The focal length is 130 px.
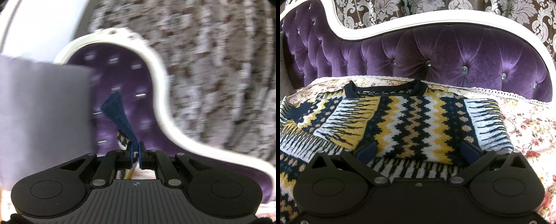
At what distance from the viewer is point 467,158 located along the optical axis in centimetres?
10.7

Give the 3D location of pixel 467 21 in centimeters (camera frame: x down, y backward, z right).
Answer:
(-21.1, -22.5, 11.0)

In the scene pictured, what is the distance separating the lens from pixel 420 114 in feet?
0.579

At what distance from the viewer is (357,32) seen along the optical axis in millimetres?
332

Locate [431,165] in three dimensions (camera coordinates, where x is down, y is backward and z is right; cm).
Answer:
(5.1, -11.7, 1.2)

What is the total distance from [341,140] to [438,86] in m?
0.208

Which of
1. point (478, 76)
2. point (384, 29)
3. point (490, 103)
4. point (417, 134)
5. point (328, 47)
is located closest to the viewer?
point (417, 134)

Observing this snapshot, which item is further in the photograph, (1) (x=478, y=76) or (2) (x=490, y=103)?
(1) (x=478, y=76)

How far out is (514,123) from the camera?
6.85 inches

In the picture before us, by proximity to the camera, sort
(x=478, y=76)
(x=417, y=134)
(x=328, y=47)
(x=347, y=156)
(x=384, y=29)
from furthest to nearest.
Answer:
(x=328, y=47) → (x=384, y=29) → (x=478, y=76) → (x=417, y=134) → (x=347, y=156)

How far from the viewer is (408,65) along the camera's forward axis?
0.292 m

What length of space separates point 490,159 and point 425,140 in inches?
3.22

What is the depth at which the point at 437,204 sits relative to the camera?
0.041 m

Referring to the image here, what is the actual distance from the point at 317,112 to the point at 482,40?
1.186 feet

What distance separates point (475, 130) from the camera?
0.490ft

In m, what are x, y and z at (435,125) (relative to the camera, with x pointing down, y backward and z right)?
(0.016, -0.161, 0.020)

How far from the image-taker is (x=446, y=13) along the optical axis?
23.4 cm

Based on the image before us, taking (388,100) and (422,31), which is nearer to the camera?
(388,100)

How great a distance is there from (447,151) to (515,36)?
0.970 feet

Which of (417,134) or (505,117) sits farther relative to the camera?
(505,117)

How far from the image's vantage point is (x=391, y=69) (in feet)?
1.024

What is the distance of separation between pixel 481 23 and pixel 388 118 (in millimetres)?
284

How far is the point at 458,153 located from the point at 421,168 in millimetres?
41
